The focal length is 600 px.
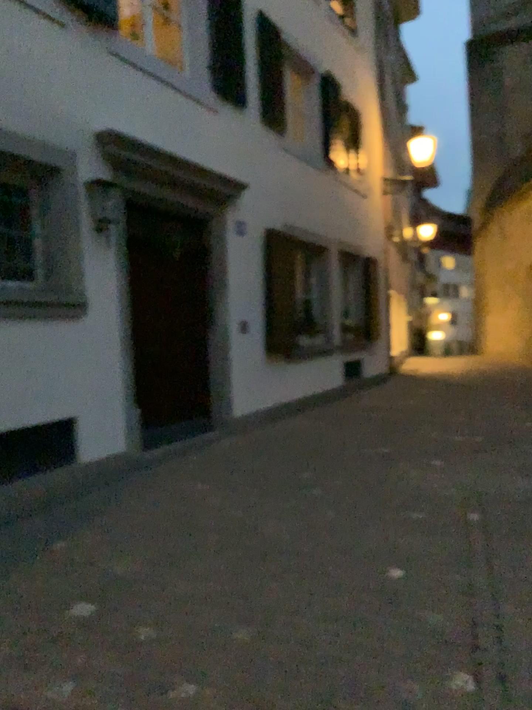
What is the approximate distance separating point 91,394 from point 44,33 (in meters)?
2.60

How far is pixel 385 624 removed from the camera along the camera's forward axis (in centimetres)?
261

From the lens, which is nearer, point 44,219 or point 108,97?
point 44,219

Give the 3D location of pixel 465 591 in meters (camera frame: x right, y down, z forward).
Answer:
(0.97, 1.18, 2.90)

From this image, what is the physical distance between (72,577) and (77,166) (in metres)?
2.96

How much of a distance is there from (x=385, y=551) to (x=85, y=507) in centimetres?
207

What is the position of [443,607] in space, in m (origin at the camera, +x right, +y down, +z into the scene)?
(0.82, 1.19, 2.74)

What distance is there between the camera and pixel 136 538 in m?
3.59

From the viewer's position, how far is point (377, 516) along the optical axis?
3.96m

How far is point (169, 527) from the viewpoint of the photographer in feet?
12.3

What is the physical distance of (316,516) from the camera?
13.0 feet

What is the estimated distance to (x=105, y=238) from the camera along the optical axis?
15.5ft

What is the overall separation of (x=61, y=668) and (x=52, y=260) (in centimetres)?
293

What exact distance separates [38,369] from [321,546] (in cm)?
232

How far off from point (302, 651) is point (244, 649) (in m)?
0.24

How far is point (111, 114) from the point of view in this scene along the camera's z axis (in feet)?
15.6

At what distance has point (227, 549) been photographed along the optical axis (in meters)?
3.41

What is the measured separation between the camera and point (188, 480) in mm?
4777

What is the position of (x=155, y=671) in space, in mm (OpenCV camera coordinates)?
(-420, 1240, 2297)
